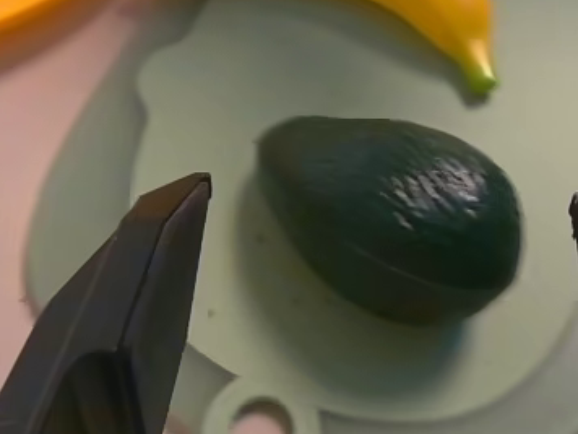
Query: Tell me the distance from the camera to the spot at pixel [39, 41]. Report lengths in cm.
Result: 28.5 cm
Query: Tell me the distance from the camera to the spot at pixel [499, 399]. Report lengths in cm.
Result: 20.3 cm
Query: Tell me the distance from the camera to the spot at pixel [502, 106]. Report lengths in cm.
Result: 25.4 cm
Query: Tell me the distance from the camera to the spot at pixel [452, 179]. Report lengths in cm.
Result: 17.7 cm
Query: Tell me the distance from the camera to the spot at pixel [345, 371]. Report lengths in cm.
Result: 21.0 cm
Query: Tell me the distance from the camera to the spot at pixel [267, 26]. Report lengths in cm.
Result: 27.7 cm
